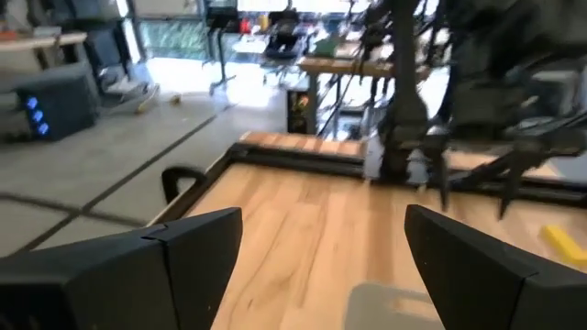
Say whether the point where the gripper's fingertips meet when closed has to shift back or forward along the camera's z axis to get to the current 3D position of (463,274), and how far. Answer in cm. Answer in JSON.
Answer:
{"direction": "back", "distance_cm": 3.6}

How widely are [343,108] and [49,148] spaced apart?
269.0 centimetres

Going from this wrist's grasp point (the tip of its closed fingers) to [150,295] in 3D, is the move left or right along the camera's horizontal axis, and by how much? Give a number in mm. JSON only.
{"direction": "left", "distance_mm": 37}

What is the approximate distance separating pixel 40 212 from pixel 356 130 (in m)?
2.290

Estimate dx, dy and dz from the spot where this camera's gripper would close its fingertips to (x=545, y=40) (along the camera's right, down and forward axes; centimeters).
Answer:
(20.3, -12.8, 14.2)

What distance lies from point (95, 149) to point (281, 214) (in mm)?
2758

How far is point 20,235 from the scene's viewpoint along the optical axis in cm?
168.9

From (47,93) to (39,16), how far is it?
1.132m

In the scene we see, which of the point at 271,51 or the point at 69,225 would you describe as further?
the point at 271,51

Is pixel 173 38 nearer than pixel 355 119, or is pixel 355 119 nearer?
pixel 355 119

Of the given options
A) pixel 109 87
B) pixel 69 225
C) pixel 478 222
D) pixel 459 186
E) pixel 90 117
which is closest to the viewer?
pixel 478 222

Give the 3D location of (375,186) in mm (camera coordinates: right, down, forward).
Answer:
(163, 38, 612)

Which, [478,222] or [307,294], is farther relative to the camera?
[478,222]

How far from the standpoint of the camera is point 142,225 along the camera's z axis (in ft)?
5.782

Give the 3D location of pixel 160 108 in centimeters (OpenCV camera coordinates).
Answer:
(-163.3, -70.9, 353.8)

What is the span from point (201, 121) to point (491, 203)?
3.033m

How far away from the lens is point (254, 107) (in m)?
3.577

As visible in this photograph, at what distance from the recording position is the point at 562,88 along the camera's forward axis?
27.6cm

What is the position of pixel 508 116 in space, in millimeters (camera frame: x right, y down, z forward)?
(197, -47, 273)

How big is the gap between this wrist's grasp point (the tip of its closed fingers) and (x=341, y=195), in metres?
0.481

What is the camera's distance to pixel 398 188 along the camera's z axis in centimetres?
60.5

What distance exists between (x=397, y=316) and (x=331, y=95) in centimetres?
264.6

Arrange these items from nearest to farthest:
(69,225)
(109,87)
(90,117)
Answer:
1. (69,225)
2. (90,117)
3. (109,87)

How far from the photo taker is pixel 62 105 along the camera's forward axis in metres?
2.754

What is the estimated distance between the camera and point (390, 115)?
1.809 ft

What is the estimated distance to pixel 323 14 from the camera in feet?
12.022

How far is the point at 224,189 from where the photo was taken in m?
0.600
